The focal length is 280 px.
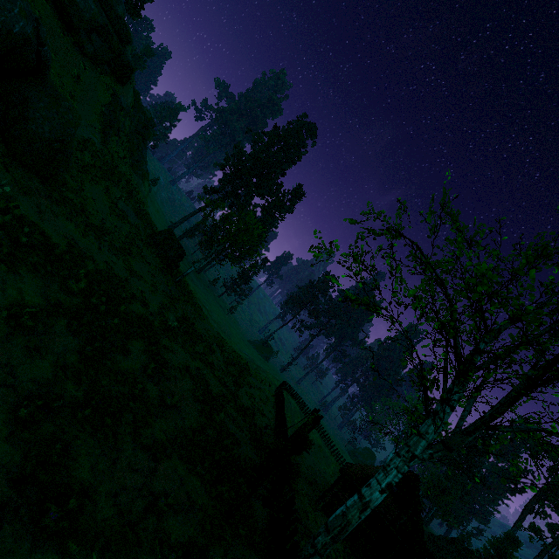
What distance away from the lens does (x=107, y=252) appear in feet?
54.9

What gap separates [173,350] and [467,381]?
13.6m

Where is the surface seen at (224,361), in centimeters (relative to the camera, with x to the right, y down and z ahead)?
(-472, 694, 2377)

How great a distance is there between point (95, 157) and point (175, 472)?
21.6m

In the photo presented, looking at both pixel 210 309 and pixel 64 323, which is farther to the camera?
pixel 210 309

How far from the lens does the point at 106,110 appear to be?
23688 mm

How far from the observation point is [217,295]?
71250mm

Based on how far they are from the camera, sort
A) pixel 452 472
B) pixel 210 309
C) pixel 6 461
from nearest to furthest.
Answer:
1. pixel 6 461
2. pixel 210 309
3. pixel 452 472

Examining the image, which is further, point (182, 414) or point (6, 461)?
point (182, 414)

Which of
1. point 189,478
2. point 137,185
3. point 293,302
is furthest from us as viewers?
point 293,302

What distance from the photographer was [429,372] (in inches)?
395

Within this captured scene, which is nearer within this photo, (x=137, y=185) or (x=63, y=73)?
(x=63, y=73)

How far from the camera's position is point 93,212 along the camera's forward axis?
17.8 meters

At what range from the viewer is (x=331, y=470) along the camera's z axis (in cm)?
4072

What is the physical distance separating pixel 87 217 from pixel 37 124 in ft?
16.6

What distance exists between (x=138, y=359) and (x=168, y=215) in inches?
3003

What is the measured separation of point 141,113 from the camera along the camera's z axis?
32.8 m

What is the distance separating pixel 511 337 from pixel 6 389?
13.5 meters

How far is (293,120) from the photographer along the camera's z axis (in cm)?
6669

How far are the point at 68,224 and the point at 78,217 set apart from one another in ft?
6.00

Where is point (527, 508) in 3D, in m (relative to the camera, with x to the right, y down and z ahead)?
(54.73, 50.50, 61.56)

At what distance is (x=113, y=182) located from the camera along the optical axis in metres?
21.4

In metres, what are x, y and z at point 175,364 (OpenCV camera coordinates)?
(-5.34, 4.36, 14.30)
